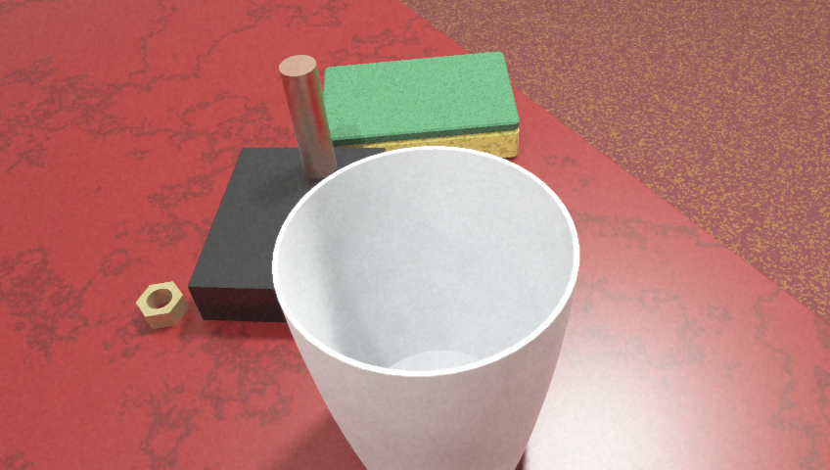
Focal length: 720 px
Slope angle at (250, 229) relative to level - 0°
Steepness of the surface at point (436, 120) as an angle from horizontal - 0°
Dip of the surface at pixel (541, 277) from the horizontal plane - 86°
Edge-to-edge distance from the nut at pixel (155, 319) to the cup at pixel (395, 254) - 9.8 cm
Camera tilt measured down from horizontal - 47°
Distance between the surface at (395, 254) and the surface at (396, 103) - 15.0 cm
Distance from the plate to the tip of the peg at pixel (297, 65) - 6.2 cm
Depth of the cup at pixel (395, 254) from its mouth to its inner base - 10.7 cm
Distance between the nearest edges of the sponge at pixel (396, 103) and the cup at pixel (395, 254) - 11.9 cm
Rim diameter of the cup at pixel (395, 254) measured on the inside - 8.9 cm
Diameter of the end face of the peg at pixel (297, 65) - 1.7 cm
